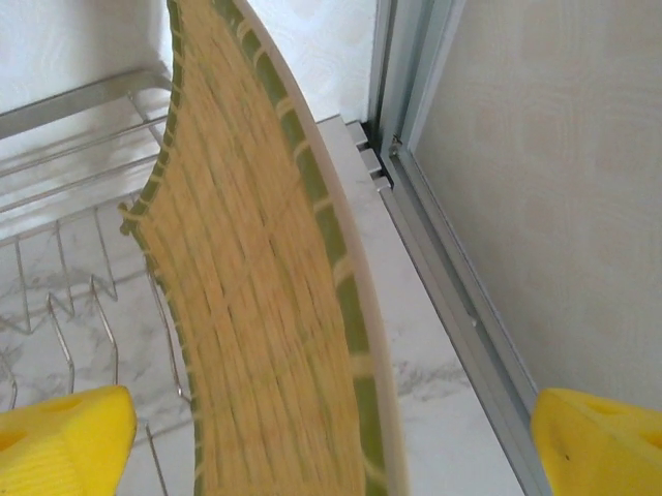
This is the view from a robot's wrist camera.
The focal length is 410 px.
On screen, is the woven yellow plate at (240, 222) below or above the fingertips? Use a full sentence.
The woven yellow plate at (240, 222) appears above the fingertips in the 2D image.
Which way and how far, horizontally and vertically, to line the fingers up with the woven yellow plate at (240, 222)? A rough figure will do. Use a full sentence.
The horizontal and vertical correction to target the woven yellow plate is 4 centimetres to the left and 1 centimetre up.
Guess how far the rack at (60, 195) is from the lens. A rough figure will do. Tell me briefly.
The rack lies at roughly 30 centimetres from the camera.
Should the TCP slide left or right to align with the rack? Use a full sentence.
Relative to my fingers, the rack is on my left.
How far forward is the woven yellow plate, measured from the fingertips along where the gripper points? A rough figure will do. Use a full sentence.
Only counting the approach direction, the woven yellow plate is forward of the fingertip plane by 8 centimetres.
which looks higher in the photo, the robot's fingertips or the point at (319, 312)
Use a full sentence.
The point at (319, 312) is higher in the photo.
